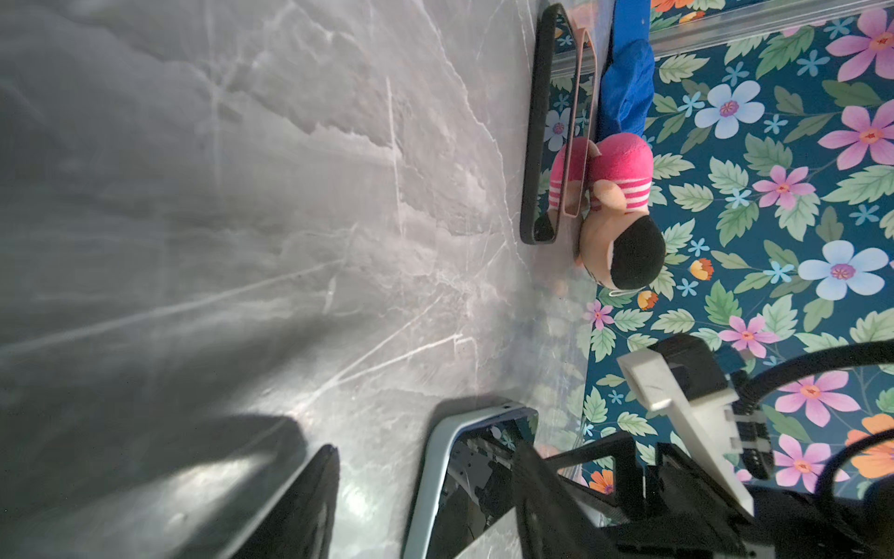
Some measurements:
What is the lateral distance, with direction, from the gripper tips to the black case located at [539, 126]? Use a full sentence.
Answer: The side-to-side move that centers the gripper on the black case located at [539, 126] is 7.8 cm to the right.
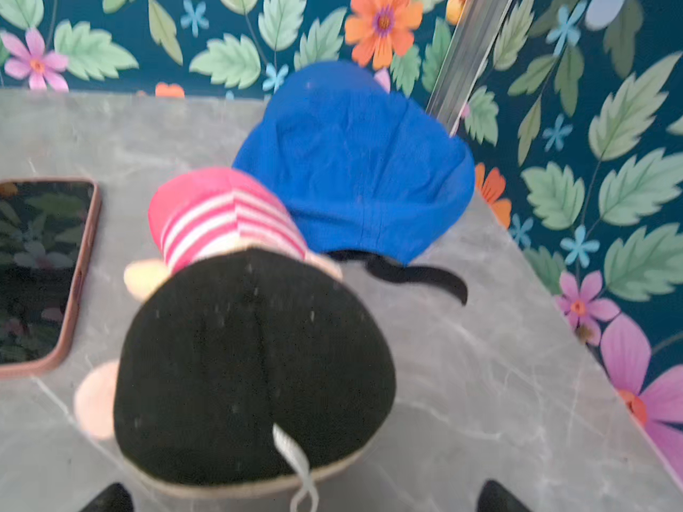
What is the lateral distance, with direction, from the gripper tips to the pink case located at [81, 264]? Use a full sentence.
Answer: The side-to-side move that centers the gripper on the pink case located at [81, 264] is 13.8 cm to the left.
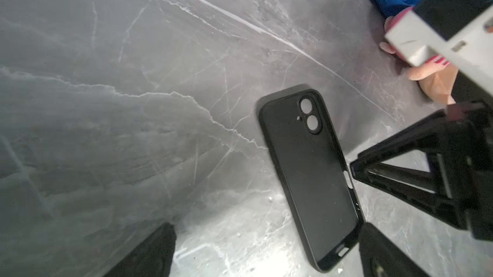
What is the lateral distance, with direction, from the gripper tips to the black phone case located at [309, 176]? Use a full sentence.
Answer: The side-to-side move that centers the gripper on the black phone case located at [309, 176] is 4.1 cm to the right.
